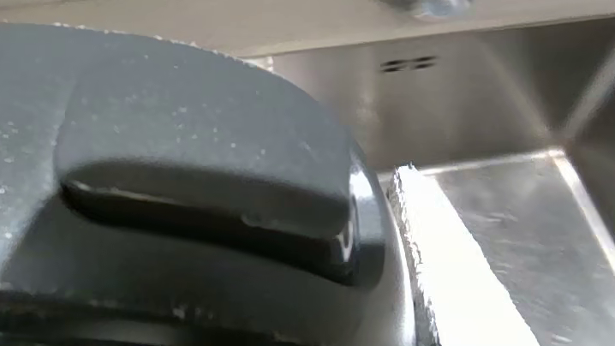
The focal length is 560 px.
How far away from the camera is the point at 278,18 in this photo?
1.661 ft

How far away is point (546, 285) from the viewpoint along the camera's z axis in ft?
2.017

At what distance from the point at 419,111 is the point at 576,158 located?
0.234 metres

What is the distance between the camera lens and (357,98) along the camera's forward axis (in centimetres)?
55.4

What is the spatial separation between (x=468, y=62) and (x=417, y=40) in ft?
0.207

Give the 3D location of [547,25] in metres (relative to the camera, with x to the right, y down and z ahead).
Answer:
(0.222, -0.136, 0.538)

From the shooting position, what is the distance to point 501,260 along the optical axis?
62.8 centimetres

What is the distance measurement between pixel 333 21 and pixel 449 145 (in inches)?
8.31

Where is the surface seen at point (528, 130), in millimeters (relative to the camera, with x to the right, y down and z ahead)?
(249, -47, 647)

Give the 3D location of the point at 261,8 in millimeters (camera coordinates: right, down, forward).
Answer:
(-41, -144, 508)

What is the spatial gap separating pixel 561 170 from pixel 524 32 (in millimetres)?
226

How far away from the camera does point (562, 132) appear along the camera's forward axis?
665 mm

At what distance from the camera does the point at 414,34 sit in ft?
1.691

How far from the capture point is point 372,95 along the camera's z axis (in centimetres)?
55.3

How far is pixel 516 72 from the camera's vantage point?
1.874ft

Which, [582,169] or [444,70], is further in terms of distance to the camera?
[582,169]

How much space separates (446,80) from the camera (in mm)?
558

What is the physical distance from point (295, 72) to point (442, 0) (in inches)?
5.36

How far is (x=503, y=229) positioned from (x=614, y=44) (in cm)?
22.0
